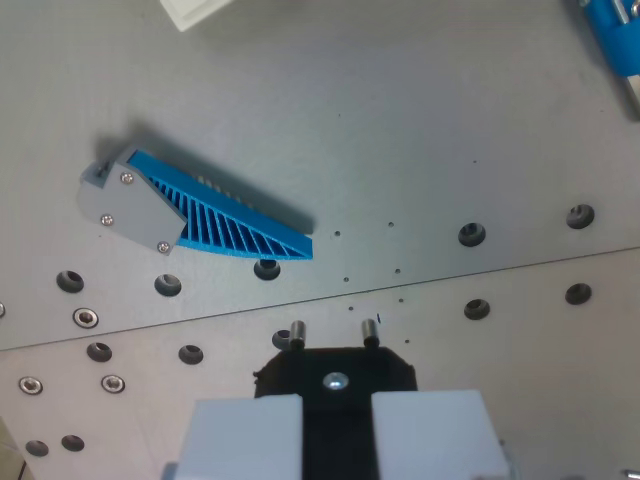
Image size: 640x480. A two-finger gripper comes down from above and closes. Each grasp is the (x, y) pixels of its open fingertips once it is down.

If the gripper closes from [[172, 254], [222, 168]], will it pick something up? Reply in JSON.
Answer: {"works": true}

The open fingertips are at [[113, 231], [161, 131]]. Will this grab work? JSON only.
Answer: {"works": true}

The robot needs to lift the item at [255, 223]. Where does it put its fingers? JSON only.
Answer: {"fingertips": [[181, 253], [224, 175]]}

